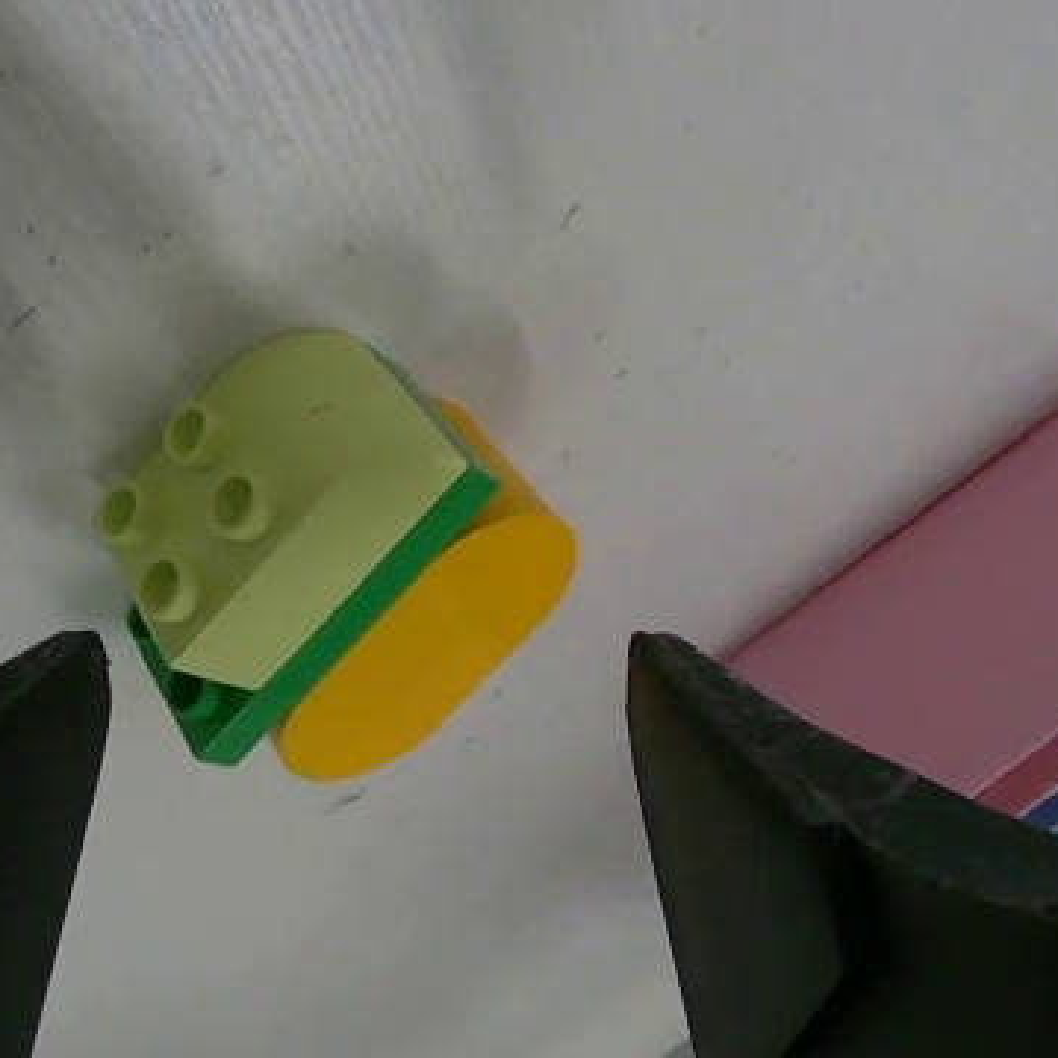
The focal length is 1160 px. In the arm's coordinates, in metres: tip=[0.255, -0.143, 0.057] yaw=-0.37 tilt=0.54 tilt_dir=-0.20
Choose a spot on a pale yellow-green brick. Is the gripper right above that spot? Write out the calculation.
Pale yellow-green brick: pixel (287, 478)
Where the gripper would land: (299, 576)
Error right in the picture ≈ 0.002 m
Error up in the picture ≈ 0.012 m
Picture right, in the arm's axes = (cos(yaw), sin(yaw)) = (cos(-0.37), sin(-0.37)) = (0.932, -0.362)
Picture up, in the arm's axes = (-sin(yaw), cos(yaw)) = (0.362, 0.932)
Move = error right × picture right + error up × picture up = 0.002 × (0.932, -0.362) + 0.012 × (0.362, 0.932) = (0.006, 0.010) m
Goal = tip + move = (0.255, -0.143) + (0.006, 0.010) = (0.261, -0.133) m
Length of the move = √(0.006² + 0.010²) = 0.012 m
Lined up (within 0.02 m)? 0.012 < 0.02, so yes
